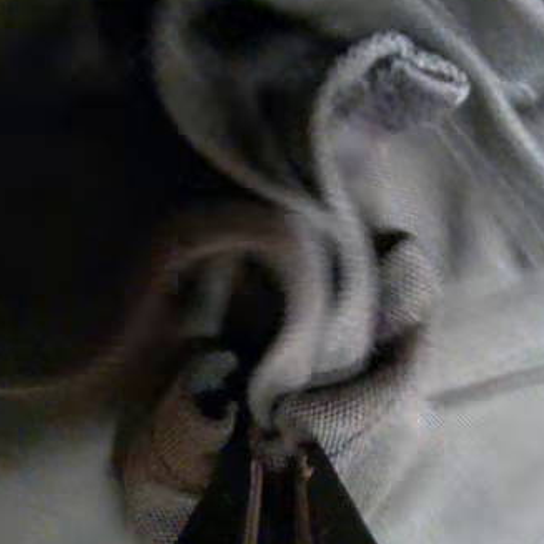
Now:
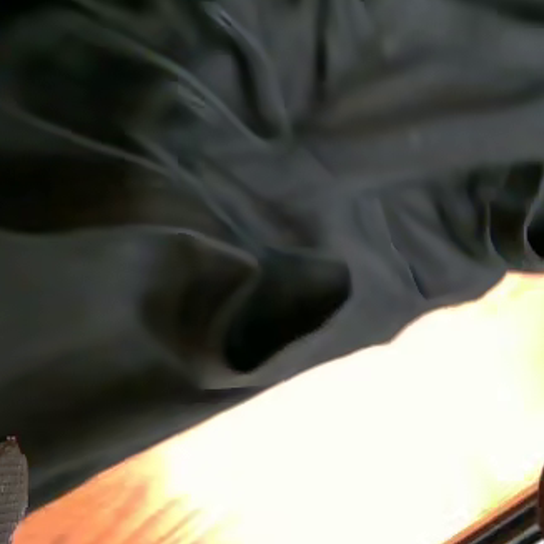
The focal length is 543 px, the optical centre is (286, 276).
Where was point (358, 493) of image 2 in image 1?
out of view
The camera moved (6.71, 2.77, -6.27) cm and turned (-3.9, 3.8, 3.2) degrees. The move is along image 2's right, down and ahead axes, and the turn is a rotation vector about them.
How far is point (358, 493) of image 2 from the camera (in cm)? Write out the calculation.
Same point in image 1: out of view, so can't triangulate
Depth by eye ≈ 31.6 cm
